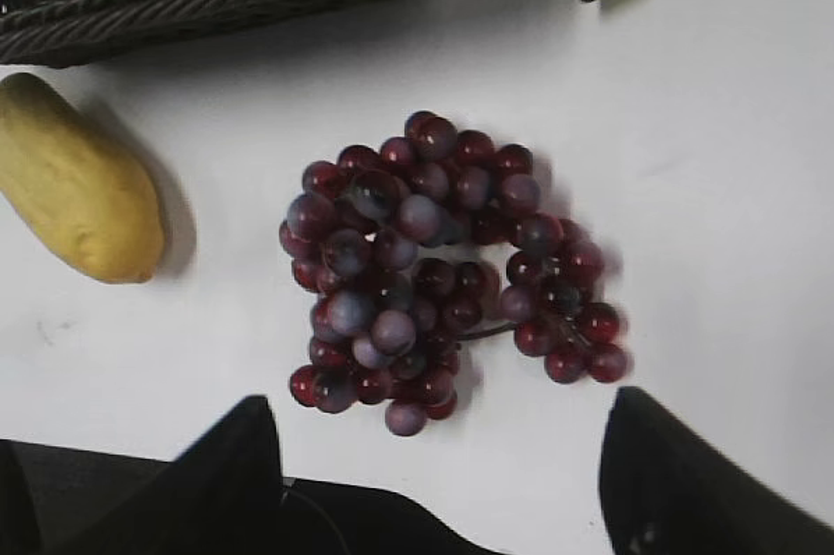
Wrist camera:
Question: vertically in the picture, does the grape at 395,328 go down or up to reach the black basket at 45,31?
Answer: up

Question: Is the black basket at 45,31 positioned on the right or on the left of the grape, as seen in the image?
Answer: left

